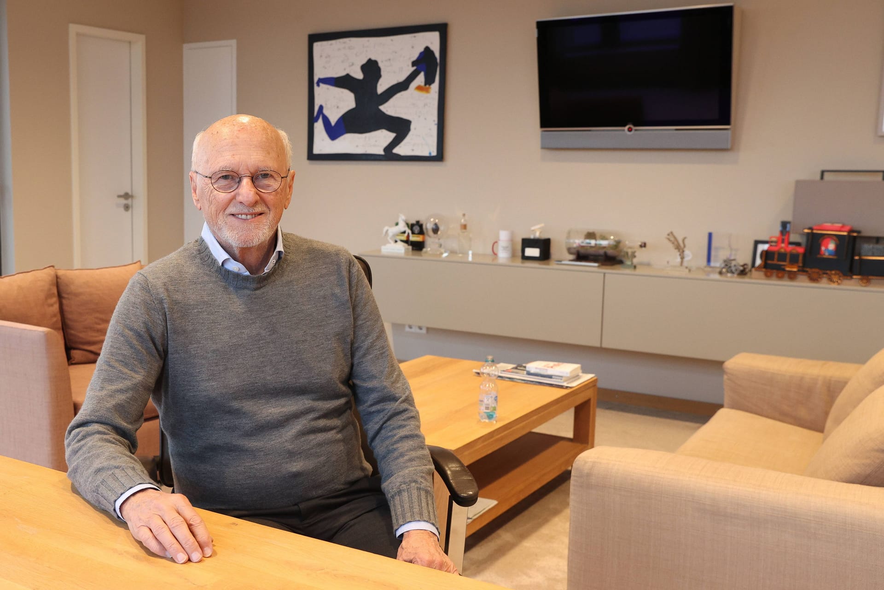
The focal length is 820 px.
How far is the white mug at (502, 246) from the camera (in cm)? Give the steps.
Endpoints: (502, 229), (502, 259)
Actual span ≈ 17.2 cm
Apparent span = 259 − 229 = 30 px
Depth = focal length × actual span ÷ apparent span = 820 × 17.2 ÷ 30 = 470.1 cm
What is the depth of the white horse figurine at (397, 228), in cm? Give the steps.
Endpoints: (383, 234), (405, 218)
Actual span ≈ 16.8 cm
Apparent span = √((405 − 383)² + (234 − 218)²) = 27 px
Depth = focal length × actual span ÷ apparent span = 820 × 16.8 ÷ 27 = 510.2 cm
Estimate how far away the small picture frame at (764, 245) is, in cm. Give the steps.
Endpoints: (753, 243), (801, 245)
Actual span ≈ 24.3 cm
Apparent span = √((801 − 753)² + (245 − 243)²) = 48 px
Depth = focal length × actual span ÷ apparent span = 820 × 24.3 ÷ 48 = 415.1 cm
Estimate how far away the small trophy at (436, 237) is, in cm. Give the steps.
Endpoints: (435, 214), (435, 254)
Actual span ≈ 25.1 cm
Apparent span = 254 − 214 = 40 px
Depth = focal length × actual span ÷ apparent span = 820 × 25.1 ÷ 40 = 514.5 cm
